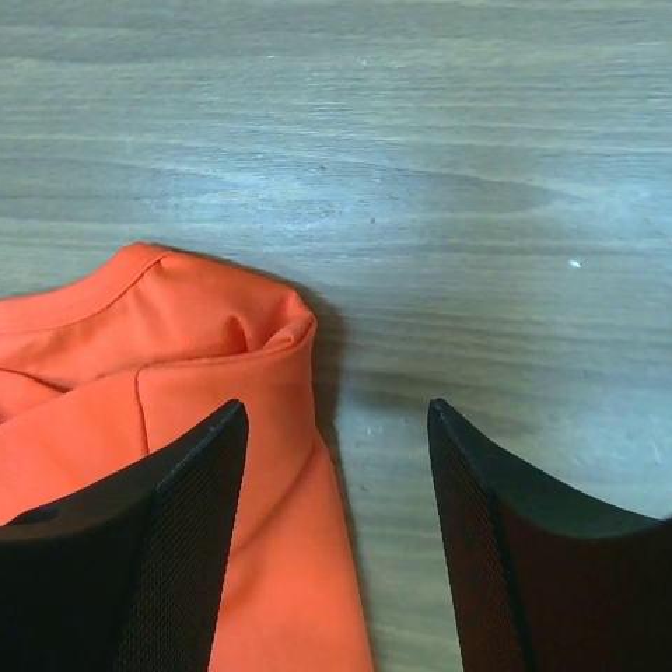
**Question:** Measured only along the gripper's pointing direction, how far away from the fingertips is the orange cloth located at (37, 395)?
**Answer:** For the fingertips to be even with the orange cloth located at (37, 395), the arm must advance 1.7 inches.

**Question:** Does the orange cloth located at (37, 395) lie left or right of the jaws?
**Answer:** Horizontally, the orange cloth located at (37, 395) is offset from the gripper to the left.

